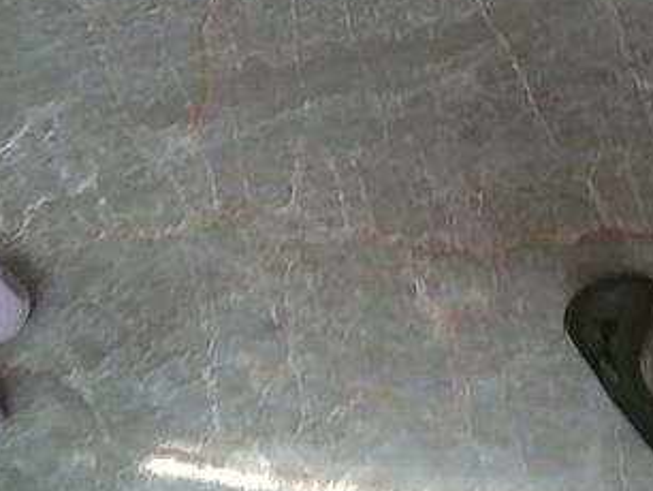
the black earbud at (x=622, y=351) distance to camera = 4.8 in
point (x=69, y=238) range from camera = 6.3 in
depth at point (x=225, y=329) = 6.0 in
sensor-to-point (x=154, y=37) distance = 5.8 in
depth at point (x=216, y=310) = 6.0 in
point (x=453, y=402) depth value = 5.6 in
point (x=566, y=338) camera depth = 5.3 in
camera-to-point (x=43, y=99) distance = 6.1 in
